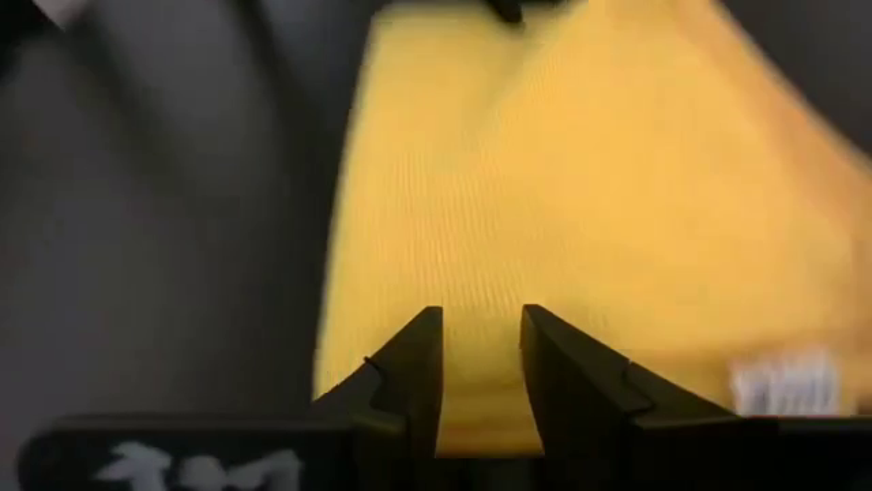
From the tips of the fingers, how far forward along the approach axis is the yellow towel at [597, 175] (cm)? Approximately 6.4cm.
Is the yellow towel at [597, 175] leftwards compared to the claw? No
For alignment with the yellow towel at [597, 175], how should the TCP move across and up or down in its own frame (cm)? Right by 4.7cm / up by 2.4cm.
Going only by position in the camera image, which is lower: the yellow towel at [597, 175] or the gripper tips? The gripper tips.
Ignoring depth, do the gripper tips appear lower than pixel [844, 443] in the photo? No.
